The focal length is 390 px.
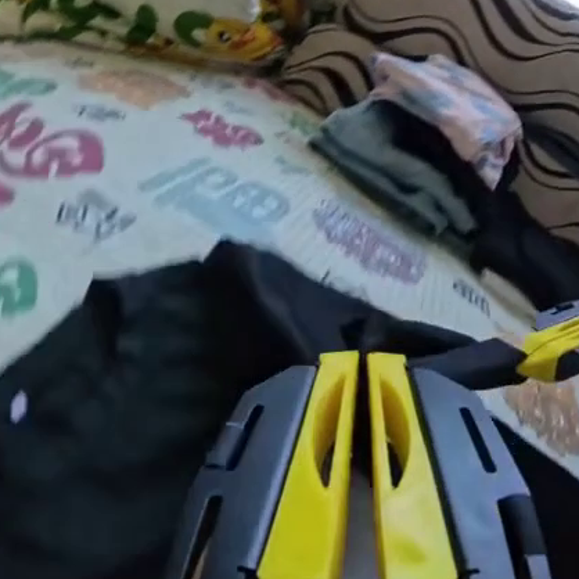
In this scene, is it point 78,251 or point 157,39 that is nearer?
point 78,251

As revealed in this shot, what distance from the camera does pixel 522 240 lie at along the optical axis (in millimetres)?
540

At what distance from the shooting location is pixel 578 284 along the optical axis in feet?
1.652

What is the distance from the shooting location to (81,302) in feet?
0.783

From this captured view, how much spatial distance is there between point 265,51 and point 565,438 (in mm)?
885

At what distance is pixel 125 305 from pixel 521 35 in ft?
2.731

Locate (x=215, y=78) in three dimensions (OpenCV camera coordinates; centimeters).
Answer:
(-15.9, -41.7, 72.0)

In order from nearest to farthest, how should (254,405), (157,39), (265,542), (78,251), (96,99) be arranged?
(265,542), (254,405), (78,251), (96,99), (157,39)

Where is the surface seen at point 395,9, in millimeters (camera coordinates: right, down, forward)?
(190, -600, 691)

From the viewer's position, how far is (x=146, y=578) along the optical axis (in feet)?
0.464

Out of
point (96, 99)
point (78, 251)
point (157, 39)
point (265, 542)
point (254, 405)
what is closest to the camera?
point (265, 542)

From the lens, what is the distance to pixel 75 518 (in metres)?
0.148

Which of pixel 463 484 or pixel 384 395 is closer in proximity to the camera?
pixel 463 484

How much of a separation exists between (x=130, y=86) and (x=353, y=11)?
510mm

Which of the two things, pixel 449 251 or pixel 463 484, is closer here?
pixel 463 484

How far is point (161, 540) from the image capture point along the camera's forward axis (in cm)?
15.7

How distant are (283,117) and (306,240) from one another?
0.390 m

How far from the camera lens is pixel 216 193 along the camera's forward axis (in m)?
0.400

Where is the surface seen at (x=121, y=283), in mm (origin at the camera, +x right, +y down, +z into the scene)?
(-107, -6, 240)

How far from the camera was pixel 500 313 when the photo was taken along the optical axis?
1.546 ft

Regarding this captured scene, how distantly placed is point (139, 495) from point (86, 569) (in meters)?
0.045

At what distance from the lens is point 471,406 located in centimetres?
8.7

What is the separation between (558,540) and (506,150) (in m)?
0.560
